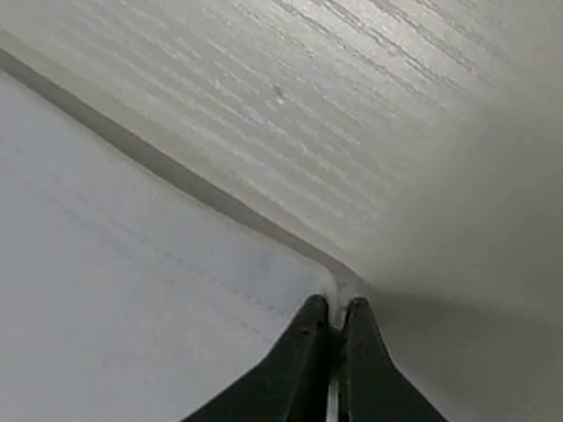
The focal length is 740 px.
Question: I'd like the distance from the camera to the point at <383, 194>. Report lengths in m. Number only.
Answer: 0.14

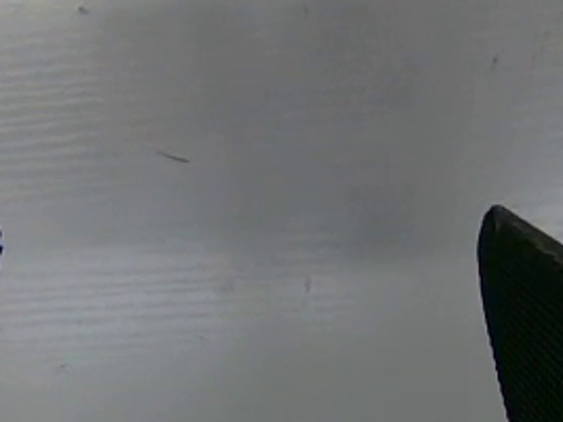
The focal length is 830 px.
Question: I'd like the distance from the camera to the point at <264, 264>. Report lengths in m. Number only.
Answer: 0.30

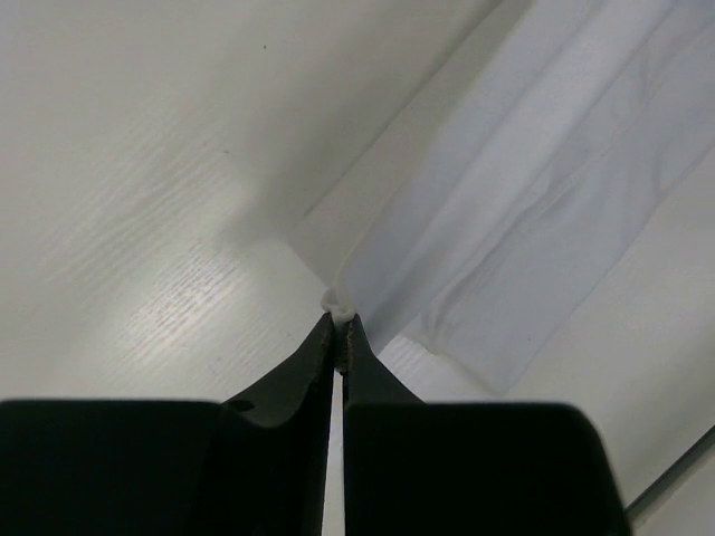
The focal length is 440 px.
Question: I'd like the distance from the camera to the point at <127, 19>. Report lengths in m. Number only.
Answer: 0.24

